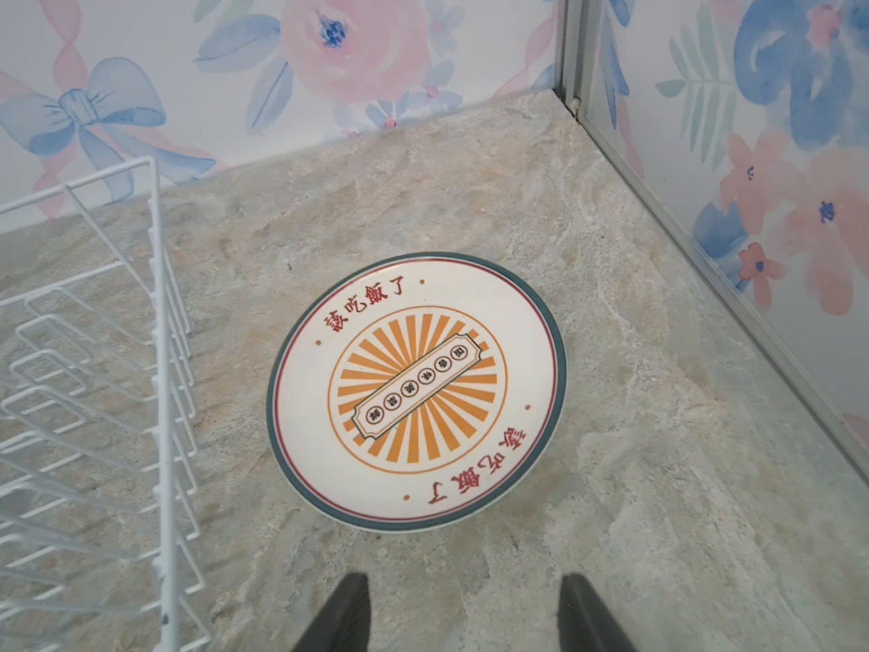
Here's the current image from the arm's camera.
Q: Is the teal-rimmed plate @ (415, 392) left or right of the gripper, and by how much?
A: Left 1.1 inches.
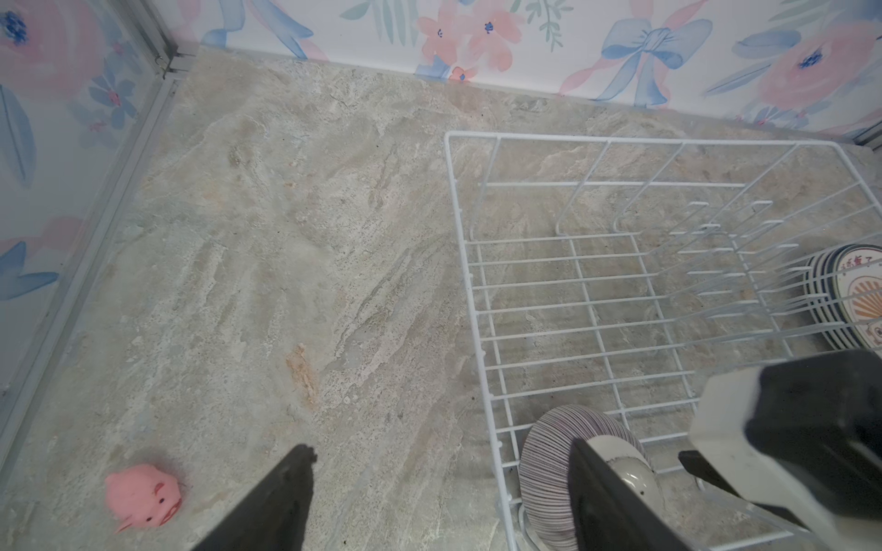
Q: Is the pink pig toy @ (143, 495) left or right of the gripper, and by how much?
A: Left 8.1 inches.
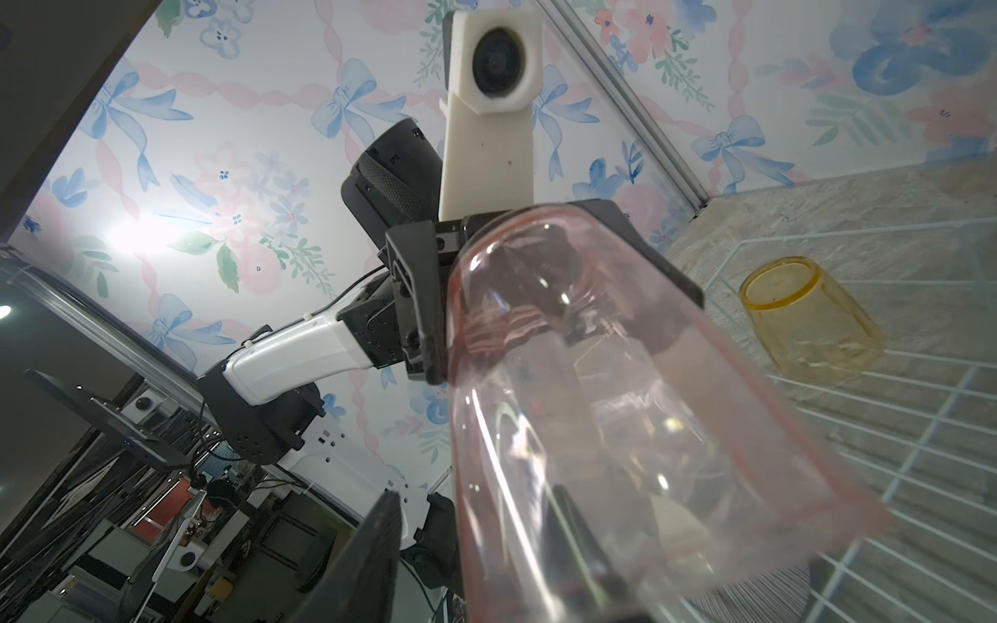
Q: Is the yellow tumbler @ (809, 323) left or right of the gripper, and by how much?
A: Right 11.5 inches.
